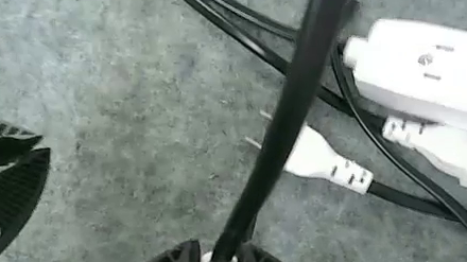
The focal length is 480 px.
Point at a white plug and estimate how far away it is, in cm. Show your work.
Pixel: (433, 72)
Opposite edges: (410, 114), (430, 25)
Size in pixels = √((430 − 410)² + (114 − 25)²) = 91 px
Actual size ≈ 3.4 cm
Distance from the camera = focal length × actual size / size in pixels = 480 × 3.4 / 91 = 17.9 cm
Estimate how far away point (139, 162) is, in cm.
21.5
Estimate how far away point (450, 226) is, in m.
0.193
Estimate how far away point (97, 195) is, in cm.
21.6
